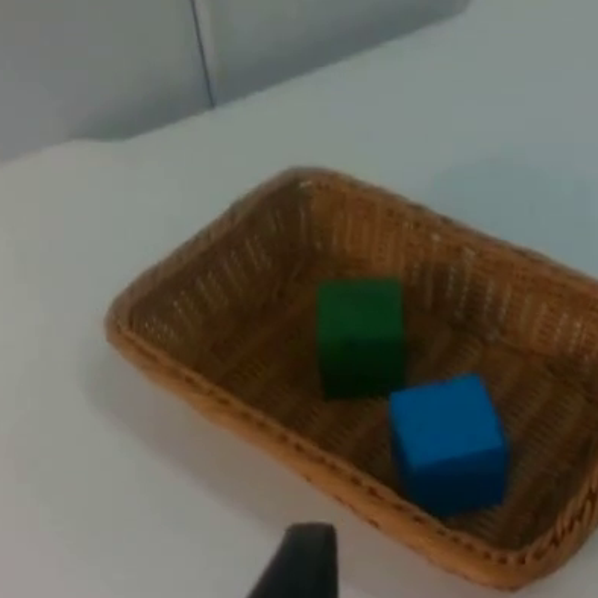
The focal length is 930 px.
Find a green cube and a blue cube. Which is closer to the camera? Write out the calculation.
Green cube: pixel (360, 311), depth: about 52.8 cm
Blue cube: pixel (451, 450), depth: about 45.6 cm
Comparison: 45.6 < 52.8
Closer: blue cube
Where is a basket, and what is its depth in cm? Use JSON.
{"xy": [586, 366], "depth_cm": 54.4}
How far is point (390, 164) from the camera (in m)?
0.732
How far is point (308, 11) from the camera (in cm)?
83.1
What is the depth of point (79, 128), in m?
0.770
